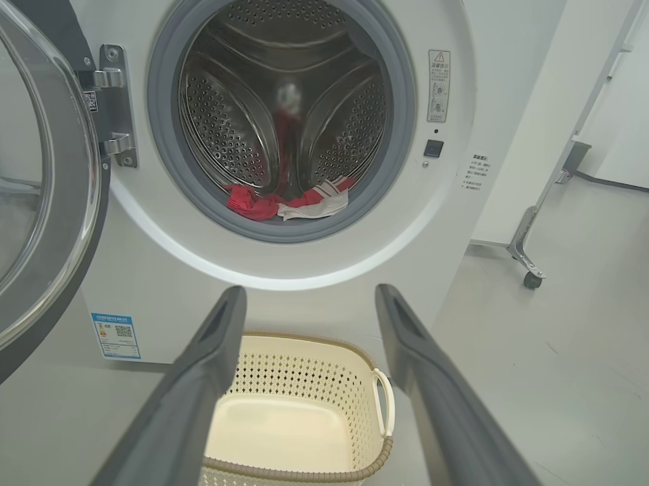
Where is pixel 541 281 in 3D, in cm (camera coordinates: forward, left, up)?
(106.5, -68.6, -12.4)

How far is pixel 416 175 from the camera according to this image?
1.381 ft

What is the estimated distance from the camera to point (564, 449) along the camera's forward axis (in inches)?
23.23

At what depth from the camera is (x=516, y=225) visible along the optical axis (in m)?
1.16

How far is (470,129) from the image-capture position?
1.291ft

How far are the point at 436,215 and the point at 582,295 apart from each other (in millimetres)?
988

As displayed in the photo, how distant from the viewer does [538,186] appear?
3.573 ft

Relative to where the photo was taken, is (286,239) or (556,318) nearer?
(286,239)

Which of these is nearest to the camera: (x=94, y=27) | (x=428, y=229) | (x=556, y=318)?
(x=94, y=27)

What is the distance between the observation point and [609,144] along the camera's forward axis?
261.0 cm

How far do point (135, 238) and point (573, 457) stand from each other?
81.7 centimetres

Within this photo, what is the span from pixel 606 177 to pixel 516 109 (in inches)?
123.15

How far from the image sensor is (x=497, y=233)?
1177 millimetres

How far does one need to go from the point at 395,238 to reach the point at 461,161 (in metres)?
0.12

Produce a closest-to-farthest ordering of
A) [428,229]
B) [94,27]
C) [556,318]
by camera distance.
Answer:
1. [94,27]
2. [428,229]
3. [556,318]

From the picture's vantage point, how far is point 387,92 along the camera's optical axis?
38.8cm

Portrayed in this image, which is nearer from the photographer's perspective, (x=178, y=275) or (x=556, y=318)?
(x=178, y=275)

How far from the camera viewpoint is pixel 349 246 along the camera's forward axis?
1.512 ft

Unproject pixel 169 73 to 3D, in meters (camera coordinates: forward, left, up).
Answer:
(0.364, 0.173, 0.190)

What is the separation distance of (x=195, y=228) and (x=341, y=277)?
0.22 metres

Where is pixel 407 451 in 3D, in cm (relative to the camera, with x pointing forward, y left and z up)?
(56.0, -14.6, -36.4)

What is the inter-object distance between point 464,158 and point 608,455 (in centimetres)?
63.6

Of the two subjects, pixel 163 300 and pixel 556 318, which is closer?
pixel 163 300
